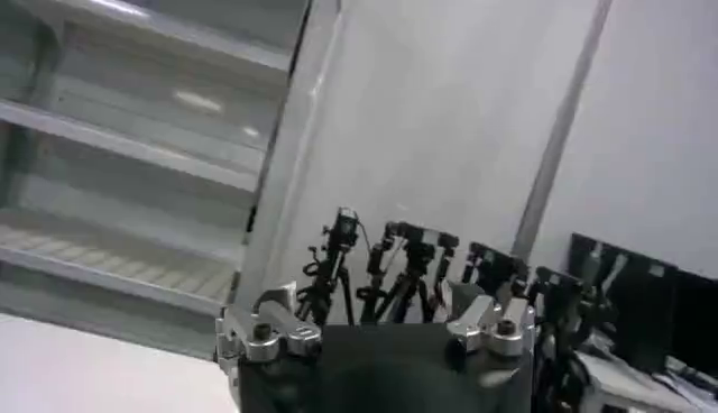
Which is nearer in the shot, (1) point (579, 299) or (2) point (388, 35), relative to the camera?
(1) point (579, 299)

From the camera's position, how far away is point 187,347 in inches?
54.91

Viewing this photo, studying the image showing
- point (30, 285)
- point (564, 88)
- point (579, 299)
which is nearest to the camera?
point (579, 299)

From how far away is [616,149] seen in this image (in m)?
1.670

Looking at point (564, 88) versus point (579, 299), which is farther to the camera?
point (564, 88)

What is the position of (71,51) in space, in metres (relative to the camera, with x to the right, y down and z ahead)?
(-1.051, -0.584, 1.322)

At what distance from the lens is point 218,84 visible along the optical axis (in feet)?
4.504

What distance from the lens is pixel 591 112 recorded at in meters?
1.642

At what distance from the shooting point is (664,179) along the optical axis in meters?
1.698

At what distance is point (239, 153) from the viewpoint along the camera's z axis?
1402 millimetres

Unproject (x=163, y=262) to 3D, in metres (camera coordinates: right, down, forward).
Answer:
(-0.665, 0.161, 1.228)

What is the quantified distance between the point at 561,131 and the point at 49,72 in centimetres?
203.6

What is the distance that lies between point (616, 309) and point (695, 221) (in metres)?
0.813

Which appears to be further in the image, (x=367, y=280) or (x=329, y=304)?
(x=367, y=280)

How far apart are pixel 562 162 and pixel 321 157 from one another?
1079 millimetres

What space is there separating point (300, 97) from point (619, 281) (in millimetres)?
1365

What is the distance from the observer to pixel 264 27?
1379mm

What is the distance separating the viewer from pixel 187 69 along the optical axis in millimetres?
1358

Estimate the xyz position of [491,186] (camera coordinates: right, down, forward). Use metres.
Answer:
(0.577, -0.120, 1.667)

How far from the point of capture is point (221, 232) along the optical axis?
1.403 meters

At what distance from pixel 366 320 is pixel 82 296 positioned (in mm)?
1054

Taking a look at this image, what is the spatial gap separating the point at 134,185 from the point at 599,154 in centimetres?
195.1

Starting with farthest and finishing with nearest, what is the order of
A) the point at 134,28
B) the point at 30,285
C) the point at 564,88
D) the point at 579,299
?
the point at 564,88 → the point at 30,285 → the point at 579,299 → the point at 134,28
